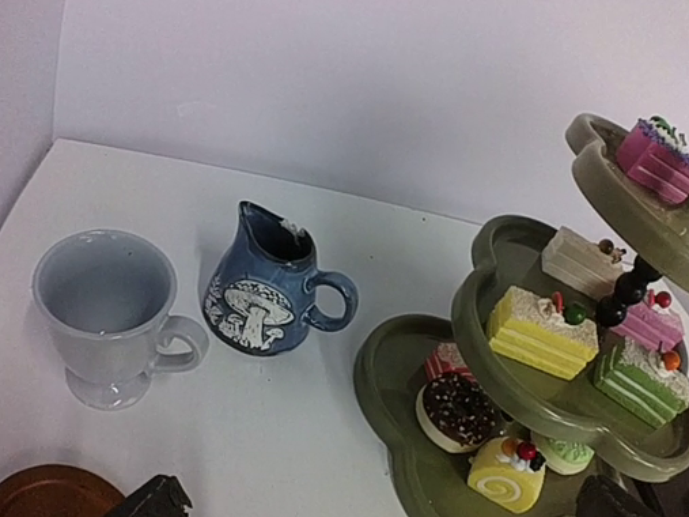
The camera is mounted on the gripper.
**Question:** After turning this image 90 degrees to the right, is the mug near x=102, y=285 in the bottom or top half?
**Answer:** top

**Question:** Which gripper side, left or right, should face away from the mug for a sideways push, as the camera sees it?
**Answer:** right

